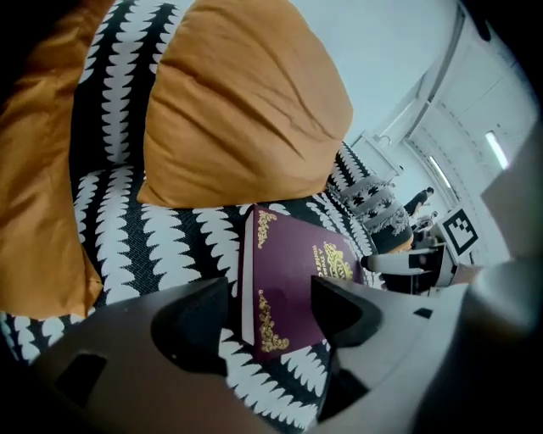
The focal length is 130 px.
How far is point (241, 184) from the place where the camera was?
0.181 metres

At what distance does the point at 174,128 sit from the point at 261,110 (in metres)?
0.102

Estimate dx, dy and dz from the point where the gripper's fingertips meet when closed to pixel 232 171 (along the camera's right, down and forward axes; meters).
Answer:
(-0.057, -0.110, 0.050)

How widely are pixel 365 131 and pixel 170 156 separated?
141.1 cm

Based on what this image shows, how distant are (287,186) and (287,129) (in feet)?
0.353

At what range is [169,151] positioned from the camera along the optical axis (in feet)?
0.353

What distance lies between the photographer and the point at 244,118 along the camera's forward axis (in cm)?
12.7

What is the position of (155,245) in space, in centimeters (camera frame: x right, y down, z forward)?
(-12.7, 3.5, 11.2)

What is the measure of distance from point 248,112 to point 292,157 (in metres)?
0.110

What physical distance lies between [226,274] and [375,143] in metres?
1.401

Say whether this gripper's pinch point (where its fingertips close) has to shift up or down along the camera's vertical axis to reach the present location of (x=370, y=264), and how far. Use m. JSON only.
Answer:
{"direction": "down", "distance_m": 0.021}

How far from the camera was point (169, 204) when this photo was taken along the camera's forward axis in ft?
0.468

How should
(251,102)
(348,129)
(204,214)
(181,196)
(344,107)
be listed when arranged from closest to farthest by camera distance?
1. (251,102)
2. (181,196)
3. (204,214)
4. (344,107)
5. (348,129)

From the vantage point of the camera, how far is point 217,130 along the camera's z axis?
0.119 meters

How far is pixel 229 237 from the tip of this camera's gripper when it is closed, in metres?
0.087

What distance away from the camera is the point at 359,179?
40.8cm

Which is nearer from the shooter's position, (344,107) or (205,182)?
(205,182)

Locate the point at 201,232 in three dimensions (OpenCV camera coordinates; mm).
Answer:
(-87, 23, 149)

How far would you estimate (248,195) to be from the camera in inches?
8.06

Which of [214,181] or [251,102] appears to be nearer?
[251,102]

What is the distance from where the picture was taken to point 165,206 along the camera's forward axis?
14.3 cm

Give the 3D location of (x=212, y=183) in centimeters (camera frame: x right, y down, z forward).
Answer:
(-7.5, -4.0, 15.6)

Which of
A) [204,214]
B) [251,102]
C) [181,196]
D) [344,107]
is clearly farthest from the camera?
[344,107]

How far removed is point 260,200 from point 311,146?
6.21 inches

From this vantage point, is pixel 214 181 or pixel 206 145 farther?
pixel 214 181

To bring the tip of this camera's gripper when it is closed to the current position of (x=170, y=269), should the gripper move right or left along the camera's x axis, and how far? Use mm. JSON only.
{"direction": "left", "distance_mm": 112}

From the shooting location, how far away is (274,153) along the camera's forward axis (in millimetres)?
179
